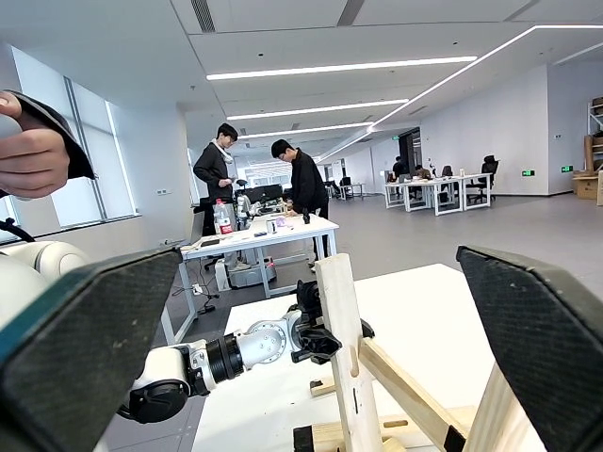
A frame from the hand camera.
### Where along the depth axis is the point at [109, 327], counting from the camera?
About 6.1cm.

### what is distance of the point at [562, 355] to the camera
It's 5.6cm away.

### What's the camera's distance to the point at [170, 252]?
Estimated at 8.7cm.

